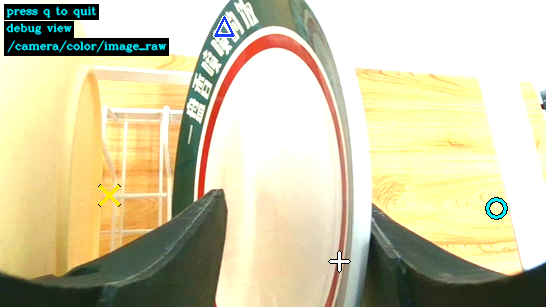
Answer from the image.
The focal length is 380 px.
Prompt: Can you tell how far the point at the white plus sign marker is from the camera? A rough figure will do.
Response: 4 inches

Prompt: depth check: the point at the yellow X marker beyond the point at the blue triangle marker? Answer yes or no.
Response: yes

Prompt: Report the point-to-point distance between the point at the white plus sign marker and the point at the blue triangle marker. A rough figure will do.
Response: 6 inches

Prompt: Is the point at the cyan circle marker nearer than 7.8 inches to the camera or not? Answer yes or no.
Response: no

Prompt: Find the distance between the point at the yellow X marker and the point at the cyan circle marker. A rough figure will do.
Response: 15 inches

